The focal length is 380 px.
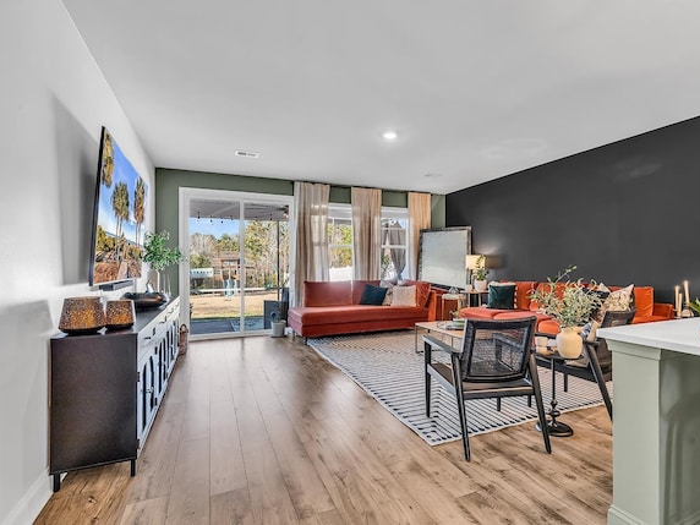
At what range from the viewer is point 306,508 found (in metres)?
1.81

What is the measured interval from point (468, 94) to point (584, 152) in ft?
8.81

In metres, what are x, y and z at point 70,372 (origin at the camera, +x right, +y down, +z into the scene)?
(-1.46, 0.58, 2.02)

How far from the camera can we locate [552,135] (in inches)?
168

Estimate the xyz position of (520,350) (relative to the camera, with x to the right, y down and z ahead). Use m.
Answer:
(1.08, 0.56, 2.35)

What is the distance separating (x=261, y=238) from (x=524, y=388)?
16.2ft

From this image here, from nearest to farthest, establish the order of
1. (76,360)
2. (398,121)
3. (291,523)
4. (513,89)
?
(291,523)
(76,360)
(513,89)
(398,121)

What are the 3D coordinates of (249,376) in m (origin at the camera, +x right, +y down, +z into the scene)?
(-1.05, 1.19, 3.96)

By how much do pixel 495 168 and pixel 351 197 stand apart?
2.53 m

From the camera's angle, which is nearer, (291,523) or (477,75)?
(291,523)

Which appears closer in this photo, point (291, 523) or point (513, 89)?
point (291, 523)

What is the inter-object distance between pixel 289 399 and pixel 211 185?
4.04 metres

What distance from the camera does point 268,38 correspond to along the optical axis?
2.46 metres

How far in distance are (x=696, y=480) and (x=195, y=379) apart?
3.83 meters

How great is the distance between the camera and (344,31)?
7.79 ft

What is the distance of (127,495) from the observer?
6.42 ft

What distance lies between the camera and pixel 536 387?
232cm

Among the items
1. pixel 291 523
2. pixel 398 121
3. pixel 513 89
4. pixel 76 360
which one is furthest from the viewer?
pixel 398 121

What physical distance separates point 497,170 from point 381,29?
420 centimetres

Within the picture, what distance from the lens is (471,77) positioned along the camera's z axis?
2933mm

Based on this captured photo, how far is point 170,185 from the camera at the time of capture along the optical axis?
5820mm

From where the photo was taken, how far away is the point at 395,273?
7.56m

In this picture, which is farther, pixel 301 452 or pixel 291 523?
pixel 301 452
